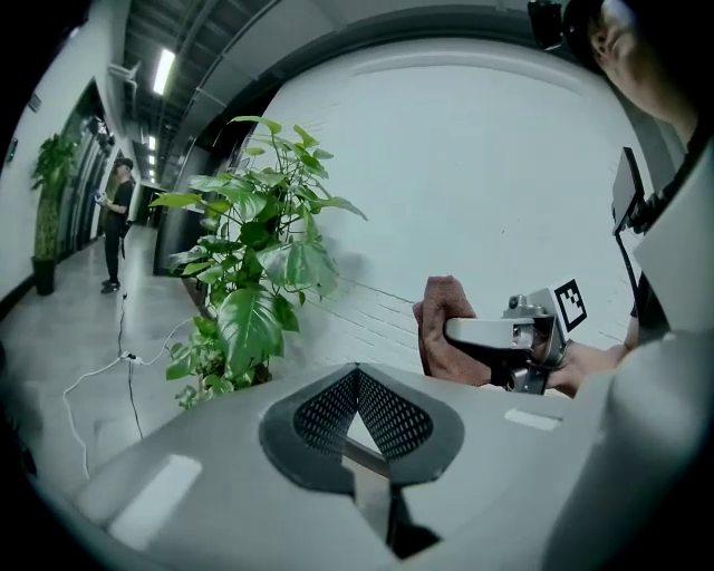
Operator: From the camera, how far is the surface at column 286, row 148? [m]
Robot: 0.457
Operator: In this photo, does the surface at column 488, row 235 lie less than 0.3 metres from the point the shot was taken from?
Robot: no
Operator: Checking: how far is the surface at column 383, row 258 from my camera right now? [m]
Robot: 0.741
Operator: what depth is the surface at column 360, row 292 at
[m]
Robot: 0.781
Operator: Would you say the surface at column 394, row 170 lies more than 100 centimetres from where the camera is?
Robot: no
